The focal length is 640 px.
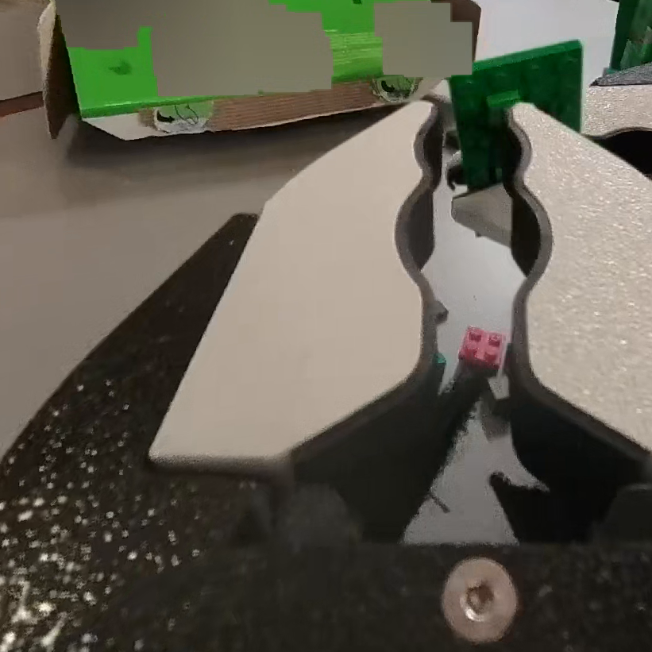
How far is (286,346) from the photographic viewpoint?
0.081 m

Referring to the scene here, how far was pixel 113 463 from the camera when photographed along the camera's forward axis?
0.245ft

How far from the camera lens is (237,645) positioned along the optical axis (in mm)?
57

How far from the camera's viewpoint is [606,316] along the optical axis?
76mm

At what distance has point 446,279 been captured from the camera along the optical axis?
0.959 ft

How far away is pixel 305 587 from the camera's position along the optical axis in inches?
2.31

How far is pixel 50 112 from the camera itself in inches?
13.50

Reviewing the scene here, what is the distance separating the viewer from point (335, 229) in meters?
0.094

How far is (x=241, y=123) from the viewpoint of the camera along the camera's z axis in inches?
14.29

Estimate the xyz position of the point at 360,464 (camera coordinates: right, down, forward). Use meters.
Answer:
(0.005, 0.014, 0.076)
